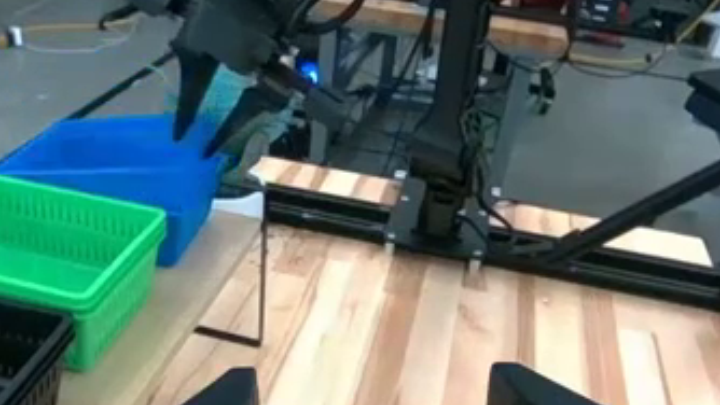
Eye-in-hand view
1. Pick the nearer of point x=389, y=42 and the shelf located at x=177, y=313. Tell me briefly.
The shelf located at x=177, y=313.
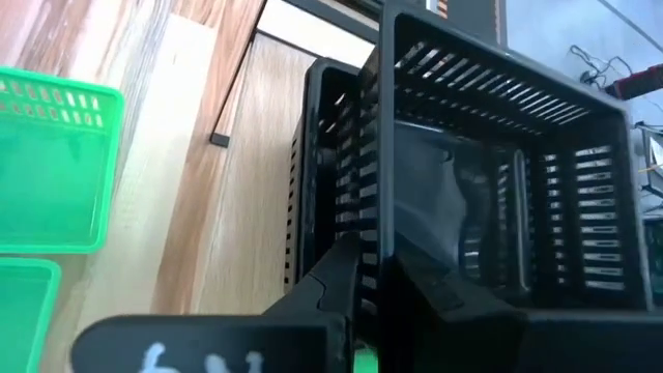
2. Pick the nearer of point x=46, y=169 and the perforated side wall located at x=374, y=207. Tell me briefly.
The perforated side wall located at x=374, y=207.
